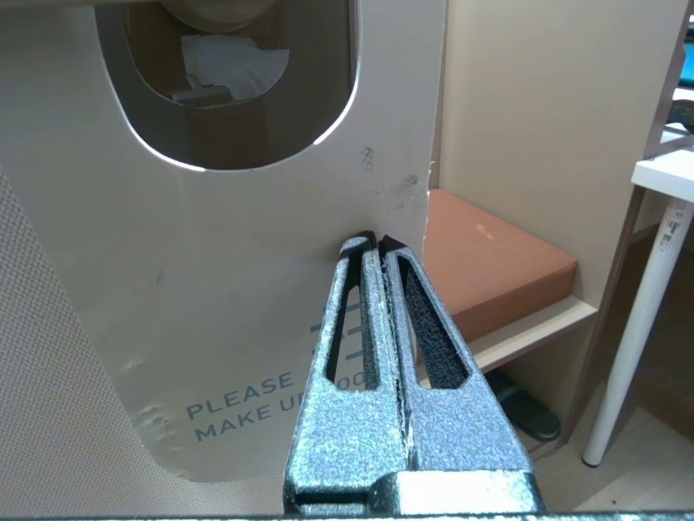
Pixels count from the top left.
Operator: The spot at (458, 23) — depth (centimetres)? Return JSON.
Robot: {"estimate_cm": 98.7}
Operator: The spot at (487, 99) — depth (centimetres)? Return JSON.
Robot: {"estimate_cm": 98.0}
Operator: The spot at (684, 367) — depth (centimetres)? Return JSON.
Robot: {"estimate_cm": 131.0}
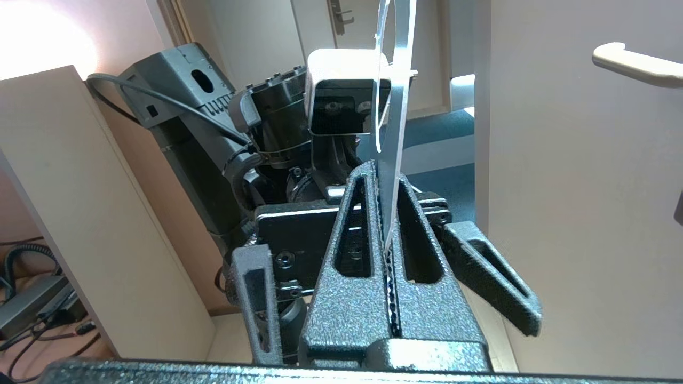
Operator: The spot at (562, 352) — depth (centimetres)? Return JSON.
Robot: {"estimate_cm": 65.5}
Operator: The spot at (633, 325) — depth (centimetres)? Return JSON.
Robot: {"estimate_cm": 42.2}
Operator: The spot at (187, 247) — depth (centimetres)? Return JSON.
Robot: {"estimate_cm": 127.1}
